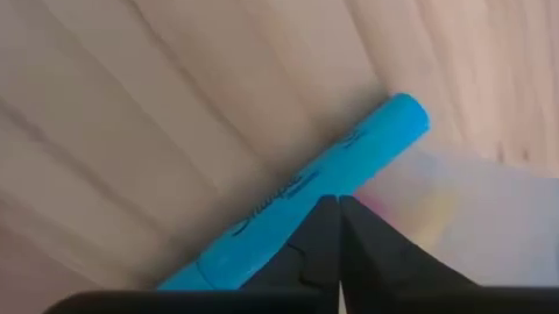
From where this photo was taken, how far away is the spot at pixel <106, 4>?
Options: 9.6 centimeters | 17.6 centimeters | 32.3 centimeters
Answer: 9.6 centimeters
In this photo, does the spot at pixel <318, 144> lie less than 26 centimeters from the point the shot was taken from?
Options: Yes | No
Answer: Yes
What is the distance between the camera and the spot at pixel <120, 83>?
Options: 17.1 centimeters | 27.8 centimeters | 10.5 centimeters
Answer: 10.5 centimeters
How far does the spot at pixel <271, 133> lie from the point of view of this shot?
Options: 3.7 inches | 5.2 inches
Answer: 5.2 inches
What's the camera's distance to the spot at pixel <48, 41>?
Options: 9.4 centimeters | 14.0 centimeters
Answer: 9.4 centimeters
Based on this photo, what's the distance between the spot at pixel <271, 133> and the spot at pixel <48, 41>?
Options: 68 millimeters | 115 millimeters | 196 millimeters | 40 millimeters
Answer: 68 millimeters
